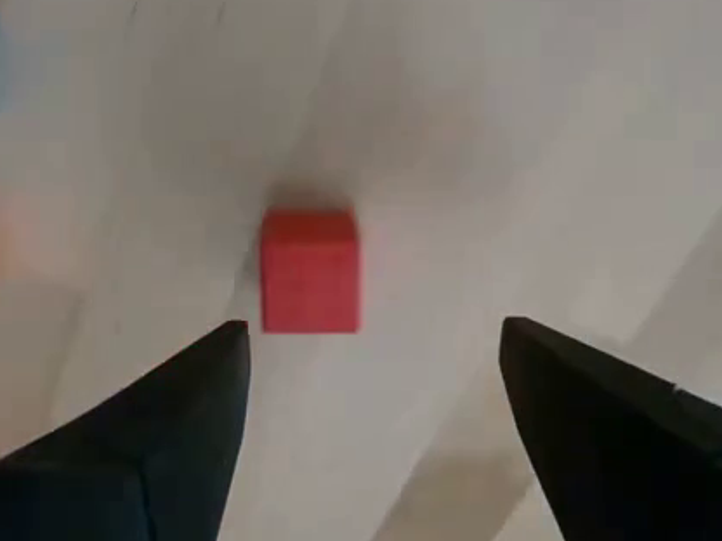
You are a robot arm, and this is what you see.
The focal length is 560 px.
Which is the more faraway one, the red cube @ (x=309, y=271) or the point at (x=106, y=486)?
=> the red cube @ (x=309, y=271)
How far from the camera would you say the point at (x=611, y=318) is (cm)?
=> 21 centimetres
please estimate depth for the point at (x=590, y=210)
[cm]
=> 20 centimetres
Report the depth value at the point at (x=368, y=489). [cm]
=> 23 centimetres
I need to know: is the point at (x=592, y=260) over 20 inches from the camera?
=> no
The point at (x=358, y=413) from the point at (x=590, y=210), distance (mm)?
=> 111 millimetres
